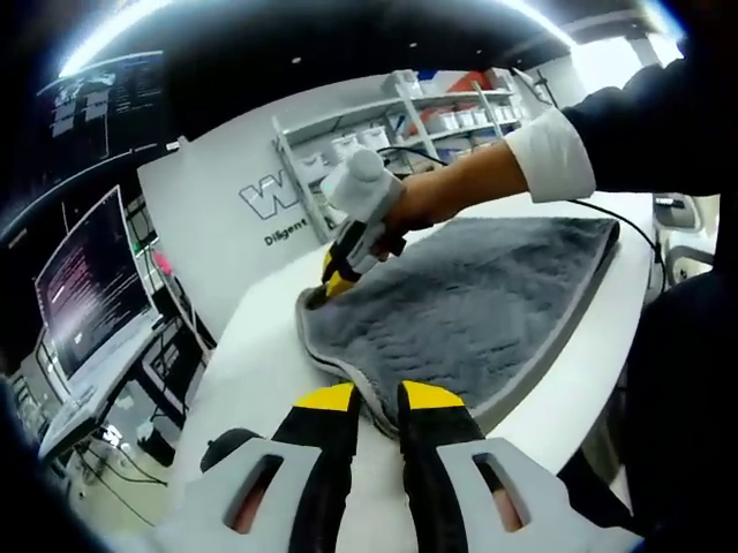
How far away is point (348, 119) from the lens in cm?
235.1

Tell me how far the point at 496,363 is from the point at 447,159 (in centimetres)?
348.1

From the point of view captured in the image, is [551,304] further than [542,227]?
No

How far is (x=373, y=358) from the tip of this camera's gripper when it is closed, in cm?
7.7

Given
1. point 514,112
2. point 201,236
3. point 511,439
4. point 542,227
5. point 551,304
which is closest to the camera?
point 511,439

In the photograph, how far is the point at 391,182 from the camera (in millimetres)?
245

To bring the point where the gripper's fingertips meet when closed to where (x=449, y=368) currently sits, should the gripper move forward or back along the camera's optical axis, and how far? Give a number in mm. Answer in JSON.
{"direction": "forward", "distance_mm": 34}

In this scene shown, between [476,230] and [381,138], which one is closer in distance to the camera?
[476,230]

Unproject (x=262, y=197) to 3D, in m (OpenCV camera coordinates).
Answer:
(-1.253, -0.887, 2.465)

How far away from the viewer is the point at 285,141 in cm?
189.5

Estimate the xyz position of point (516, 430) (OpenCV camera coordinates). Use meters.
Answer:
(0.076, 0.082, 0.095)

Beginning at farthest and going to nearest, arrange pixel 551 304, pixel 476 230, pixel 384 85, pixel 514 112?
1. pixel 514 112
2. pixel 384 85
3. pixel 476 230
4. pixel 551 304

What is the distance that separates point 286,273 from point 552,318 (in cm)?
89.9

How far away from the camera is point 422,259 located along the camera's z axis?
1.158 ft

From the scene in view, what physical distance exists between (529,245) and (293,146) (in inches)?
112.76

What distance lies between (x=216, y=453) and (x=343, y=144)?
2.436m

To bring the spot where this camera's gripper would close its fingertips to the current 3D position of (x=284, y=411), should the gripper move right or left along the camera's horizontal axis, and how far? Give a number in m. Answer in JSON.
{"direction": "left", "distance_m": 0.078}

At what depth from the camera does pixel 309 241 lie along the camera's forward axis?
2.764 m

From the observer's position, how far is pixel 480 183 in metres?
0.228

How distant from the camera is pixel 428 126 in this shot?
2.792 metres

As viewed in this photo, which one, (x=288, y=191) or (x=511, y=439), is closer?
(x=511, y=439)

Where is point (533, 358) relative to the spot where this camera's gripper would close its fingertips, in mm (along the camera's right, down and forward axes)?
(105, 3, 2)

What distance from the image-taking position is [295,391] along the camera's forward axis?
21.1 cm

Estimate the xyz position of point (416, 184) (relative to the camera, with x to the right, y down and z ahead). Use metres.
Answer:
(0.049, -0.102, 0.259)

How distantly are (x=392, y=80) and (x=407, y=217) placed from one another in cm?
315.6

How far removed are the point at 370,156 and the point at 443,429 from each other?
0.233 meters

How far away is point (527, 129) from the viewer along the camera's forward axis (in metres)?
0.189
